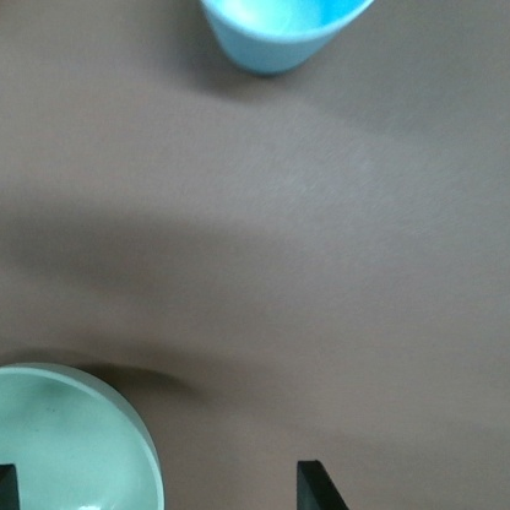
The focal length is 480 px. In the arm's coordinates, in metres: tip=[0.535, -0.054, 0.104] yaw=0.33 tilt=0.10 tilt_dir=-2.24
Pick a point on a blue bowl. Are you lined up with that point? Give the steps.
Blue bowl: at (267, 37)
Spot straight below the gripper: (185, 368)
Offset right in the image ≈ 0.038 m
Offset up in the image ≈ 0.148 m
Image right, in the arm's axes = (cos(yaw), sin(yaw)) = (cos(0.33), sin(0.33)) = (0.946, 0.324)
Image up, in the arm's axes = (-sin(yaw), cos(yaw)) = (-0.324, 0.946)
Move = offset right × image right + offset up × image up = 0.038 × (0.946, 0.324) + 0.148 × (-0.324, 0.946) = (-0.012, 0.152) m
Target = tip + move = (0.535, -0.054) + (-0.012, 0.152) = (0.523, 0.098) m
Distance to move = √((-0.012)² + 0.152²) = 0.152 m
Lined up (within 0.02 m)? 0.152 ≥ 0.02, so no
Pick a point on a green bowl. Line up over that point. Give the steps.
Green bowl: at (80, 448)
Spot straight below the gripper: (185, 368)
Offset right in the image ≈ -0.061 m
Offset up in the image ≈ -0.045 m
Image right, in the arm's axes = (cos(yaw), sin(yaw)) = (cos(0.33), sin(0.33)) = (0.946, 0.324)
Image up, in the arm's axes = (-sin(yaw), cos(yaw)) = (-0.324, 0.946)
Move = offset right × image right + offset up × image up = -0.061 × (0.946, 0.324) + (-0.045) × (-0.324, 0.946) = (-0.043, -0.062) m
Target = tip + move = (0.535, -0.054) + (-0.043, -0.062) = (0.492, -0.116) m
Distance to move = √((-0.043)² + (-0.062)²) = 0.075 m
Already lined up (within 0.02 m)? 0.075 ≥ 0.02, so no
